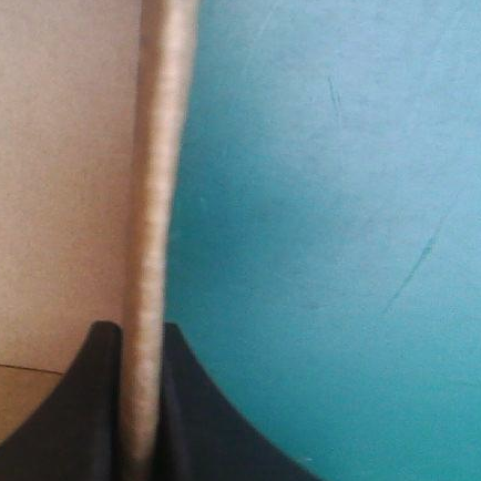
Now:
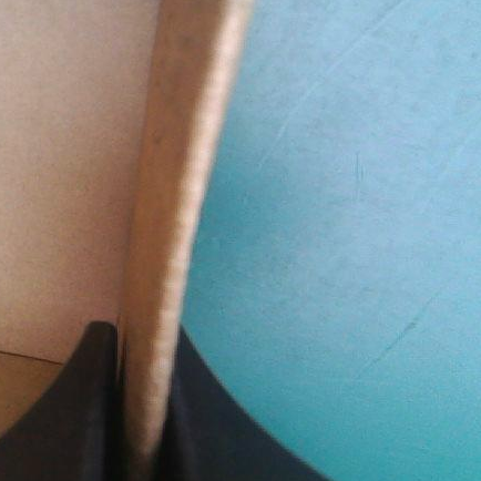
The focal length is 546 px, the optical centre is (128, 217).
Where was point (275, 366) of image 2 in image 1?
[291, 318]
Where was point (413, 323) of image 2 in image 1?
[429, 247]
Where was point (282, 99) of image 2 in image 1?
[237, 38]
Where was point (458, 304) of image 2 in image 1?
[473, 218]
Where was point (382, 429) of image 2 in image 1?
[421, 367]
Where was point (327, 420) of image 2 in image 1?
[359, 366]
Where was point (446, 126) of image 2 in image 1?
[417, 31]
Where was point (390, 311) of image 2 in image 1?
[401, 239]
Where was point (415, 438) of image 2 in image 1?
[458, 371]
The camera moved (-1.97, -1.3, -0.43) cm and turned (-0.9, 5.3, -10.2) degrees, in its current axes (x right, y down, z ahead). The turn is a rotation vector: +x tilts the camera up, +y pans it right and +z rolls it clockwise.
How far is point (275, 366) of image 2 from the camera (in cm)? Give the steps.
Match in image 1: (291, 318)
Lens distortion: small
Without the rotation = (291, 318) rotated by (0.9, -5.3, 10.2) degrees = (218, 329)
Disparity in x = 218 - 275 = -57 px
Pixels from centre = 218 - 128 = 90 px
Depth = (focal length * move right - pixels from centre * move ahead) / disparity = (546 * (-1.97) - 90 * (-0.43)) / (-57) = (-1075.62 - (-38.7)) / (-57) = -1036.92 / (-57) = 18.2 cm
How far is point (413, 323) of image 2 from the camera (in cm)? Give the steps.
Match in image 1: (429, 247)
Lens distortion: small
Without the rotation = (429, 247) rotated by (0.9, -5.3, 10.2) degrees = (357, 283)
Disparity in x = 357 - 413 = -56 px
Pixels from centre = 357 - 128 = 229 px
Depth = (focal length * move right - pixels from centre * move ahead) / disparity = (546 * (-1.97) - 229 * (-0.43)) / (-56) = (-1075.62 - (-98.47)) / (-56) = -977.15 / (-56) = 17.4 cm
